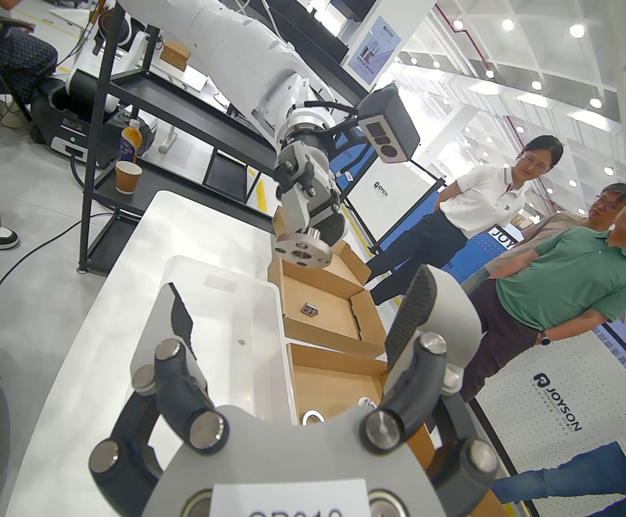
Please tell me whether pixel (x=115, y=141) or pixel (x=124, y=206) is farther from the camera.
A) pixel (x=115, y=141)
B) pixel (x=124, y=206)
A
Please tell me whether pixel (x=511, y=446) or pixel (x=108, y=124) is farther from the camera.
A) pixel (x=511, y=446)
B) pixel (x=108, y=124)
A
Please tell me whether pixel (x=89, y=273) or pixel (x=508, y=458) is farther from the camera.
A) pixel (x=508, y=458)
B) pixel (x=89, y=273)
A
